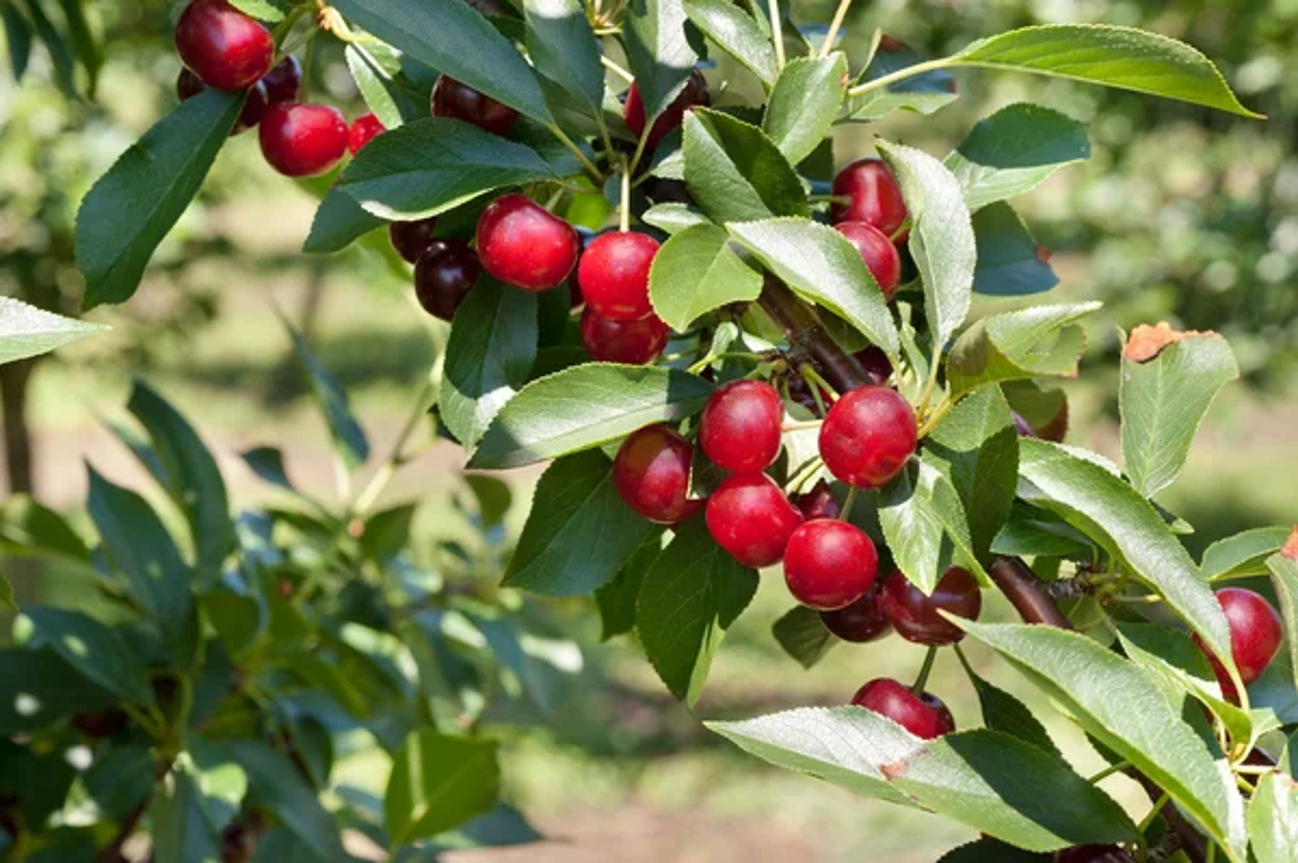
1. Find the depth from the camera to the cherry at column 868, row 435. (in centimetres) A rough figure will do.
Approximately 44 centimetres
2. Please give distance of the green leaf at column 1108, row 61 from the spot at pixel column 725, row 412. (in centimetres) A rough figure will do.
Approximately 11 centimetres
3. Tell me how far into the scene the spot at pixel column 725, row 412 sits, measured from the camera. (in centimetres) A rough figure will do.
Approximately 46 centimetres
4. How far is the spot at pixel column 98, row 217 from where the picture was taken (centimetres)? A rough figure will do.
Approximately 52 centimetres
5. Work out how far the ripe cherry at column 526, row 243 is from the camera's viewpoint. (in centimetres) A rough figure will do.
Approximately 48 centimetres
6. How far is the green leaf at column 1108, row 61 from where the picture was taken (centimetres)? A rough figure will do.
Approximately 47 centimetres
